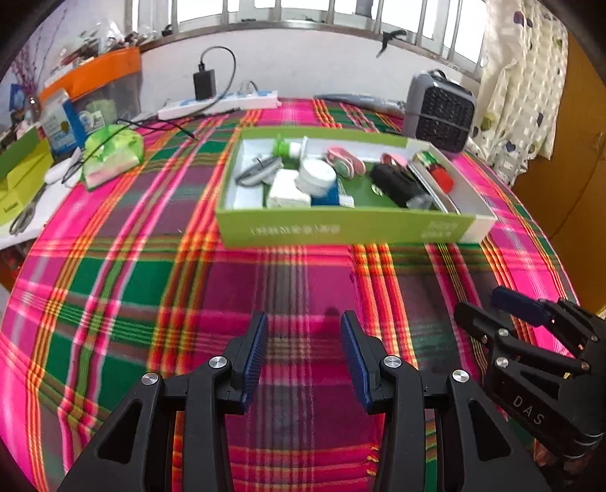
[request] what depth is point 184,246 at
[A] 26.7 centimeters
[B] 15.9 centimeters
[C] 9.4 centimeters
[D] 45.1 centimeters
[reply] [B] 15.9 centimeters
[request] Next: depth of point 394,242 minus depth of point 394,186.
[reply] -3.3 centimeters
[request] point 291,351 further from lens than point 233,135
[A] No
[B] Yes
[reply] [A] No
